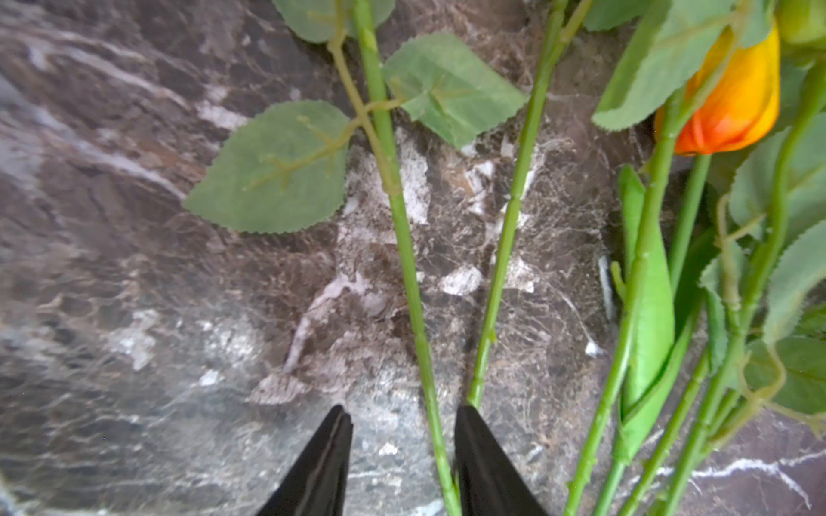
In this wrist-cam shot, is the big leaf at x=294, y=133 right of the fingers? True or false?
False.
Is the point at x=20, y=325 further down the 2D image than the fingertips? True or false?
False.
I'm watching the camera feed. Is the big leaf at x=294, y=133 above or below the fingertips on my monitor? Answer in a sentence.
In the picture, the big leaf at x=294, y=133 is above the fingertips.
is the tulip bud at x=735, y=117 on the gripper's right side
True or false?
True.
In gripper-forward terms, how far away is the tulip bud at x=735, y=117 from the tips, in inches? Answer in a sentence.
Depth-wise, along the approach, the tulip bud at x=735, y=117 lies in front of the fingers by 1.8 inches.
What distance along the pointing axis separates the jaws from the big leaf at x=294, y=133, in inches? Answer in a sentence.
The gripper's remaining advance to be level with the big leaf at x=294, y=133 is 1.2 inches.
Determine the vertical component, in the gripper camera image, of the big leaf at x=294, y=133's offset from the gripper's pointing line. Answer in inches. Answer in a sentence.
In the wrist camera image, the vertical offset of the big leaf at x=294, y=133 from the gripper's pointing line is 3.2 inches up.
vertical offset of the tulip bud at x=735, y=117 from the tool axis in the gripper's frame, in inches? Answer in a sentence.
The vertical component of the tulip bud at x=735, y=117's offset from the gripper axis, in the wrist image, is 3.3 inches up.
